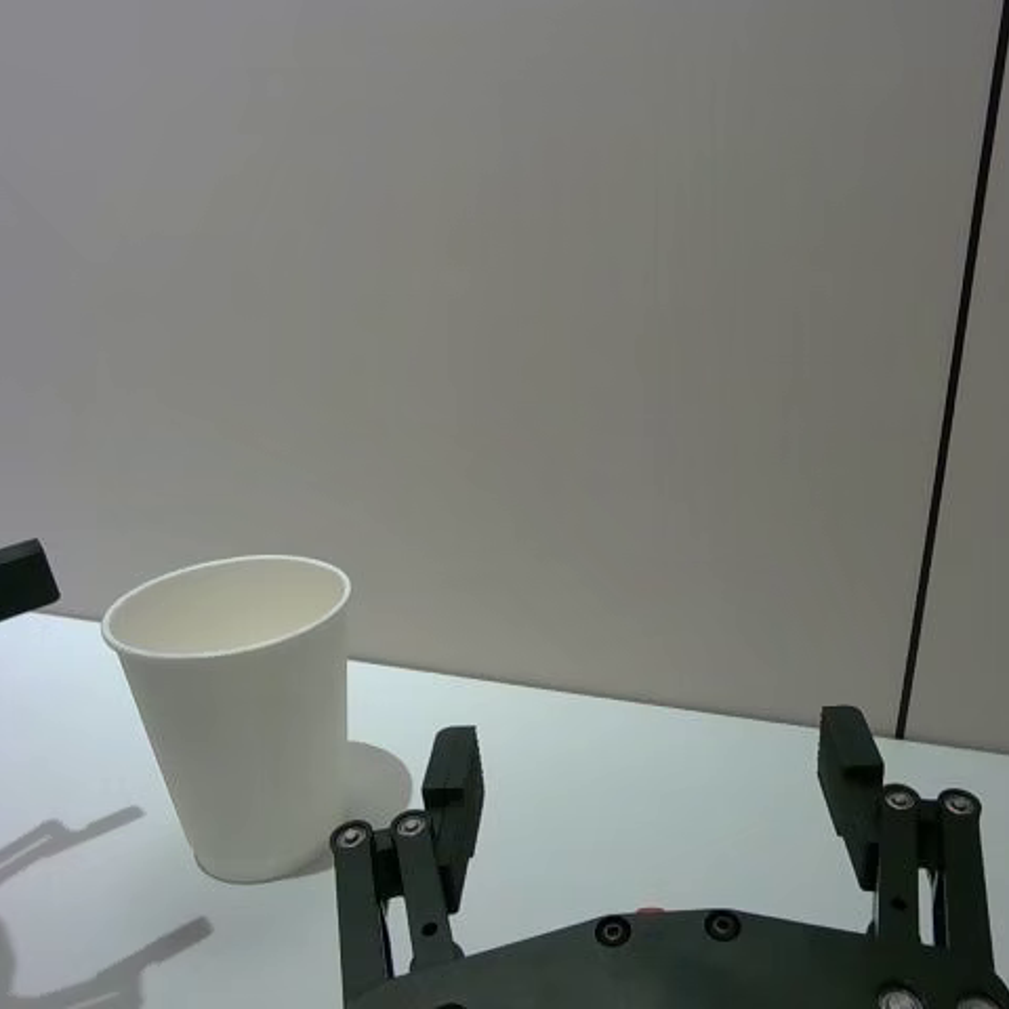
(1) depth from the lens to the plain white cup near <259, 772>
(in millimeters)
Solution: Close to 311 millimeters.
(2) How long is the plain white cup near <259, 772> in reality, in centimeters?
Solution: About 12.9 centimeters, I think.
